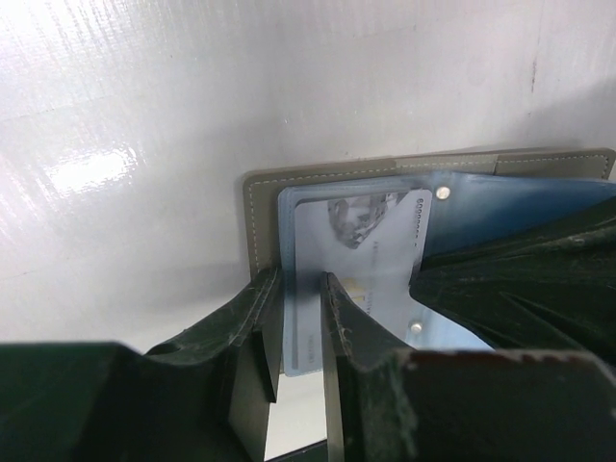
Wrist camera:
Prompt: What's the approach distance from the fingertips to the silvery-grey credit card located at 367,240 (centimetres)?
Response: 0.9

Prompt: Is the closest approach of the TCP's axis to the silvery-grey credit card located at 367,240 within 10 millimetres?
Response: nope

